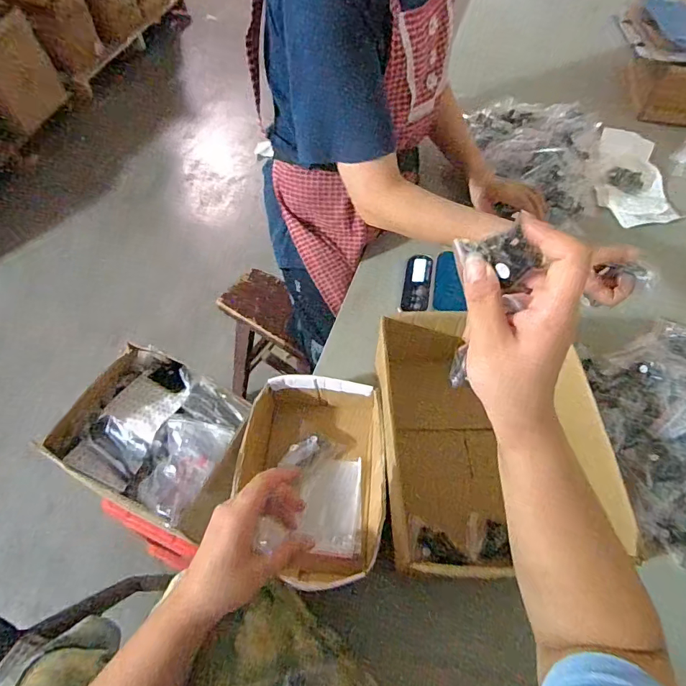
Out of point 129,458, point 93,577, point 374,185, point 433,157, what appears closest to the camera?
point 374,185

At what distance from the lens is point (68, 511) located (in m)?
1.411

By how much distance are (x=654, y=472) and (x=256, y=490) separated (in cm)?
49.2

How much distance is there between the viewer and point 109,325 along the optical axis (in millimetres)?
2056

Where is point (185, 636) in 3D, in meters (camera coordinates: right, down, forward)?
(-0.122, 0.226, 0.342)

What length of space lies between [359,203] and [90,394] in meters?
0.591

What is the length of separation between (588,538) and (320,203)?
65.5cm

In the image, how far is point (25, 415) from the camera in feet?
6.442

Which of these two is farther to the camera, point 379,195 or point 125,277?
point 125,277

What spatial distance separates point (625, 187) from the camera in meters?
0.937

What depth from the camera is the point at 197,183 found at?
2410mm

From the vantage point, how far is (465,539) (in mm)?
563

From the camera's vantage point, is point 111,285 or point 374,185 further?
point 111,285

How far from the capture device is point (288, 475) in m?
0.415

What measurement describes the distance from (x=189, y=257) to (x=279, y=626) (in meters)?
1.925

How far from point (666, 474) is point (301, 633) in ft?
1.576

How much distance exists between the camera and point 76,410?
79.3 centimetres

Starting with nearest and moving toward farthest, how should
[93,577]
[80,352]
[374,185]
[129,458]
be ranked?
[374,185]
[129,458]
[93,577]
[80,352]

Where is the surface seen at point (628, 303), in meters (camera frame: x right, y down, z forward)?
(0.504, -0.071, 0.786)

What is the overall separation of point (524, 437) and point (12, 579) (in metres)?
1.766

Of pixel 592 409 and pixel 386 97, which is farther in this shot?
pixel 386 97

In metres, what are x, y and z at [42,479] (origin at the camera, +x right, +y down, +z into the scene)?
(-0.998, 0.454, 1.473)

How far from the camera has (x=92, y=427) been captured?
0.790 meters
